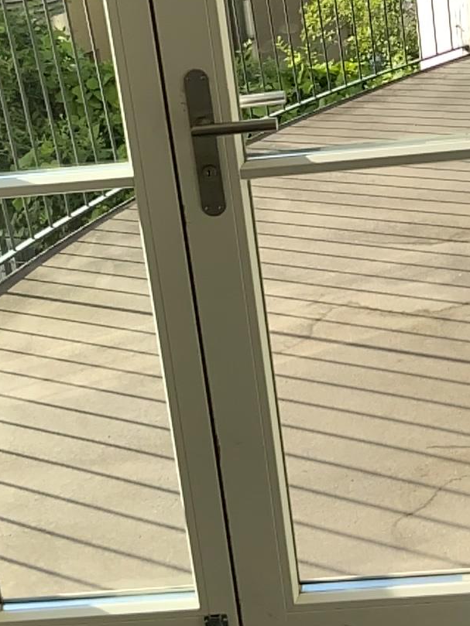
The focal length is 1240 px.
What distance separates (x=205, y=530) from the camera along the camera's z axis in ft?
7.11

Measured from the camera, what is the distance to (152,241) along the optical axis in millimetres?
1975

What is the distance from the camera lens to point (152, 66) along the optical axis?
186 cm

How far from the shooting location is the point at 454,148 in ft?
6.07

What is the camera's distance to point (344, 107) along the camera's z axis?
2.04 metres

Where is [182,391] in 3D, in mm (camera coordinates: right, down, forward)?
(-85, 126, 2062)

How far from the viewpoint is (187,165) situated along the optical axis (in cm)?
191

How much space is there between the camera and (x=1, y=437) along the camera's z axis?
2.87 m

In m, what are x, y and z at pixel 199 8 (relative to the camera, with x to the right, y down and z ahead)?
(-0.05, -0.45, 1.82)

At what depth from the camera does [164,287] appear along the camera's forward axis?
1991mm

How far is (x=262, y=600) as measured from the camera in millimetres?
2197
